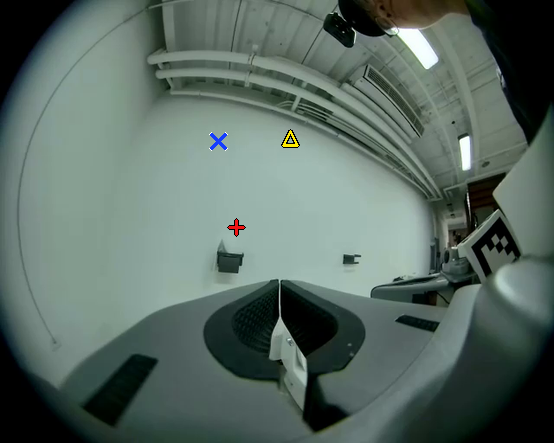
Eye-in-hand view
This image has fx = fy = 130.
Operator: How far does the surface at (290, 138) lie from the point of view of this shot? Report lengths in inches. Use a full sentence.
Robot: The distance from the camera to the surface at (290, 138) comes out to 49.9in.
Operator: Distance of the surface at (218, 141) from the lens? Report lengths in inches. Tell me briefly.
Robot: Measured from the camera, the surface at (218, 141) is 39.5in away.
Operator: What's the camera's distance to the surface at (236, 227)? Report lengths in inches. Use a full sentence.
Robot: Along the camera's viewing axis, the surface at (236, 227) is 37.5in out.
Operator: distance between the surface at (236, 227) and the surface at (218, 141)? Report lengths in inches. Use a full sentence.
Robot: The estimated distance from the surface at (218, 141) to the surface at (236, 227) is 31.7in.
